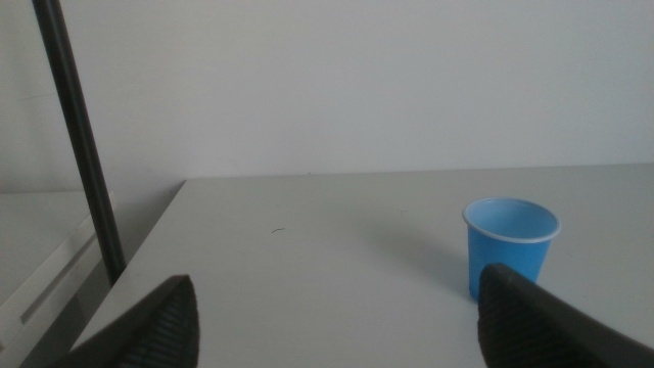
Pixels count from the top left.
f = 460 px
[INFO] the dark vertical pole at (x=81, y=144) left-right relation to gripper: left
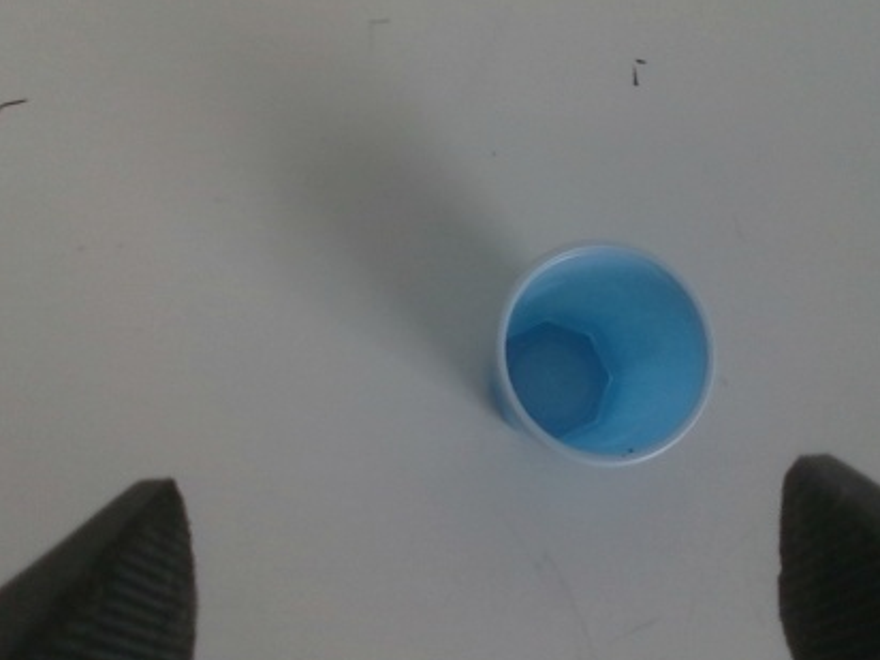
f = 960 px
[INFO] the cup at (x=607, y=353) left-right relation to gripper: right
